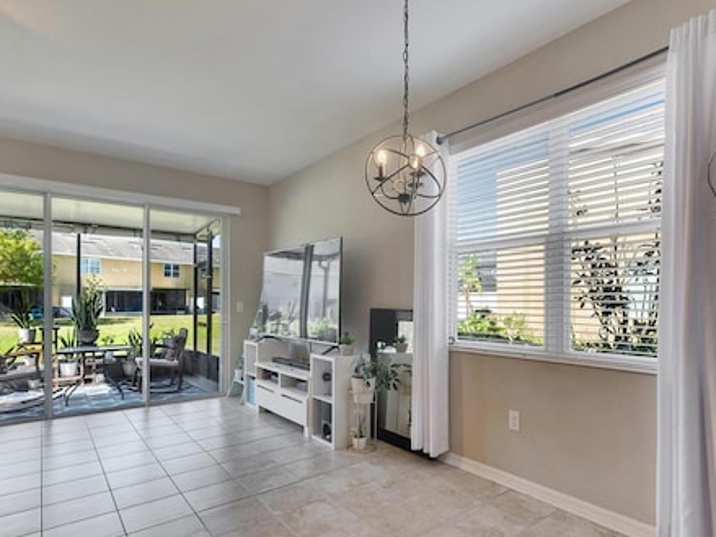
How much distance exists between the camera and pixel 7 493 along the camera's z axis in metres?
2.92

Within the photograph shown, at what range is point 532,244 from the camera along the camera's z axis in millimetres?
2736

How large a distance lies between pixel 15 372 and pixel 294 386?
289 centimetres

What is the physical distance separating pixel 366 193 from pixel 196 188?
2578mm

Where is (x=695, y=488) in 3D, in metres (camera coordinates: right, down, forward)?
(1.50, 0.98, 1.73)

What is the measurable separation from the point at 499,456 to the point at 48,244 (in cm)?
492

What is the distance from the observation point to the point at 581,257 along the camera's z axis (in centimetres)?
246

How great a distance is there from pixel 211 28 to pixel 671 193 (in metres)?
2.67

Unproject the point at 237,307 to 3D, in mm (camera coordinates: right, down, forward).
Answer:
(-1568, 540, 5943)

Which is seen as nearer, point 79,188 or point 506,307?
point 506,307

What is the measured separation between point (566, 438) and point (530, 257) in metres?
1.14

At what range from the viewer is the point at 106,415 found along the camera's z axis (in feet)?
16.0

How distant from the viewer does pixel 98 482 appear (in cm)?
305

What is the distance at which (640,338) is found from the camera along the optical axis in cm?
216

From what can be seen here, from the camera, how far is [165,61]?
10.3 feet

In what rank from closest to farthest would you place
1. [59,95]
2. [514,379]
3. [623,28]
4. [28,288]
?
[623,28], [514,379], [59,95], [28,288]

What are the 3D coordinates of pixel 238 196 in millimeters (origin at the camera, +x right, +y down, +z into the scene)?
(-1540, -932, 6026)

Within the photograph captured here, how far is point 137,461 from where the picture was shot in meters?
3.44

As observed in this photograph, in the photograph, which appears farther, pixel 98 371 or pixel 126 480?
pixel 98 371

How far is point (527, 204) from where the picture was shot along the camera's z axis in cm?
280

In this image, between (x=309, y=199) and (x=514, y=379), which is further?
(x=309, y=199)

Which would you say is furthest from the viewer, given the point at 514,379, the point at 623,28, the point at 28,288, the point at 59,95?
the point at 28,288

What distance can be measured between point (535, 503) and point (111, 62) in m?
3.96
